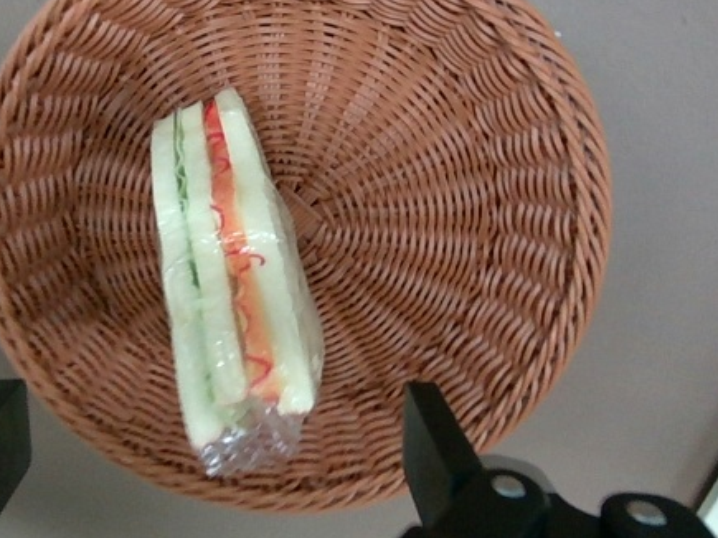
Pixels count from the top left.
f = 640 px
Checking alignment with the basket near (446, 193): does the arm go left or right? Hmm, right.
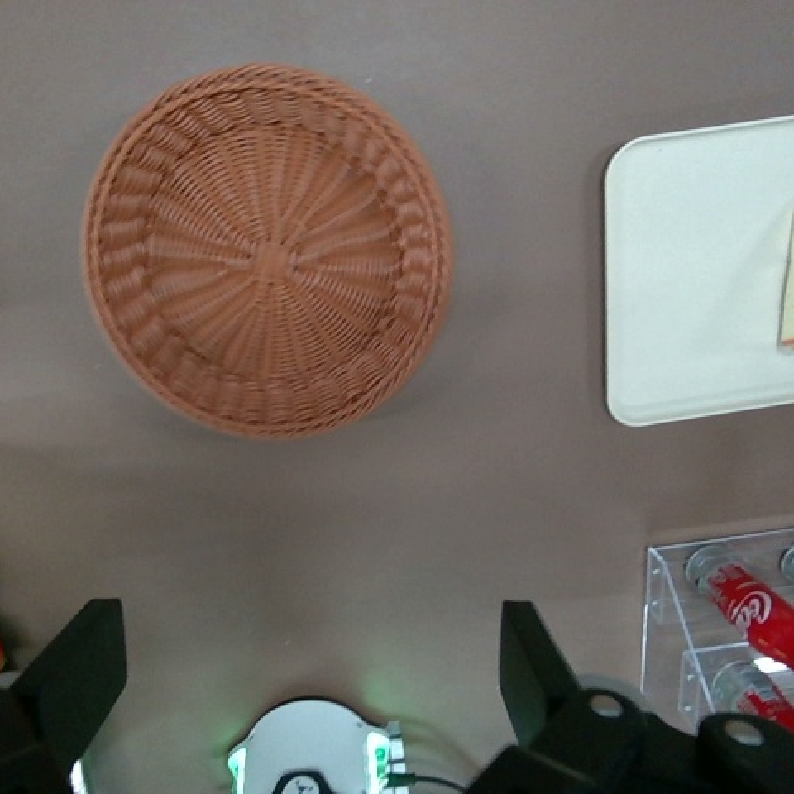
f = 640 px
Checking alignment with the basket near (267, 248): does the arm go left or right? Hmm, left.
